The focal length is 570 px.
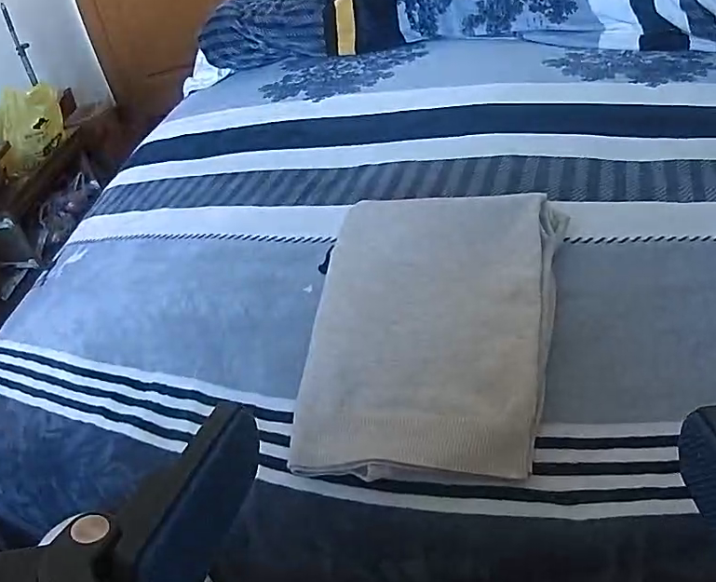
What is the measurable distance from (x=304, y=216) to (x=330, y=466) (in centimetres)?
39.5

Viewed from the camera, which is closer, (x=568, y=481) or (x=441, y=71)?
(x=568, y=481)

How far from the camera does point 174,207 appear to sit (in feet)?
2.95

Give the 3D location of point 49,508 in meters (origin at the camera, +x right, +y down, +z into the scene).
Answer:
(-0.344, 0.235, 0.522)

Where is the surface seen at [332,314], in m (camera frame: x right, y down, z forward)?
(-0.025, 0.023, 0.572)

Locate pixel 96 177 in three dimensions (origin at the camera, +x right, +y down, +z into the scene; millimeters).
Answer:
(-994, -395, 1945)

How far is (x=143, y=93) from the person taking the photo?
256.5 cm

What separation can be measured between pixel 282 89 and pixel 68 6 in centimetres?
186.7

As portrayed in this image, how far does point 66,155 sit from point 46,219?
22.5 centimetres

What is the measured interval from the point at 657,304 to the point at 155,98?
2.62 m

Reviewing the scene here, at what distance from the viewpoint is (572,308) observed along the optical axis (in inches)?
21.22

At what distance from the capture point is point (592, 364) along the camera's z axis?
19.18 inches

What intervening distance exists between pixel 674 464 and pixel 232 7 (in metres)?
1.30

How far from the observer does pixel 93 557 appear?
0.276ft

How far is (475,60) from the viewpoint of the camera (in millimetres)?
1028

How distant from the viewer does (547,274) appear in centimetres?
53.5

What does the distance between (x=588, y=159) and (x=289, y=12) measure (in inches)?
32.29

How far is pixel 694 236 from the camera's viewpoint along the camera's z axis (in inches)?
21.96

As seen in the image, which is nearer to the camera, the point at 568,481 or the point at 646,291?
the point at 568,481

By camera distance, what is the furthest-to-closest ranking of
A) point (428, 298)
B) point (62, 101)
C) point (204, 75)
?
1. point (62, 101)
2. point (204, 75)
3. point (428, 298)

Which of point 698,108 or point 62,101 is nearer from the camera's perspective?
point 698,108

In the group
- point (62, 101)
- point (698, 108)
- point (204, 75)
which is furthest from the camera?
point (62, 101)

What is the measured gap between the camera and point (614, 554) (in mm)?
369
